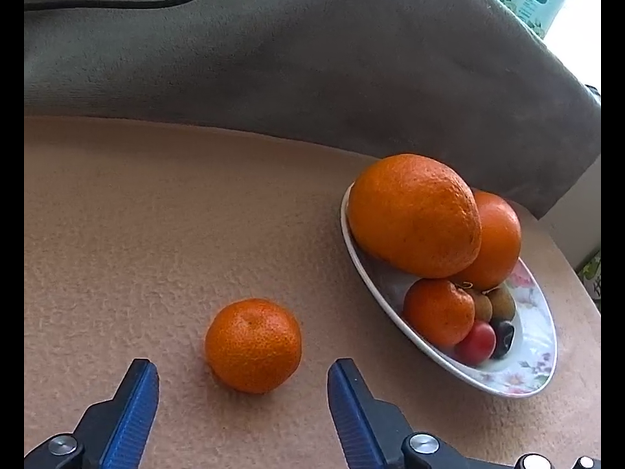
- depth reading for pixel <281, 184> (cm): 25.8
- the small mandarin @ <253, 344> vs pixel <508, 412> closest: small mandarin @ <253, 344>
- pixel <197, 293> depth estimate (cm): 17.3
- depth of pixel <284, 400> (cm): 15.5
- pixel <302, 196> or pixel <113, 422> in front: pixel <113, 422>
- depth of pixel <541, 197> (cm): 46.4
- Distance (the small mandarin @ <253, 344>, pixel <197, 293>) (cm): 5.0
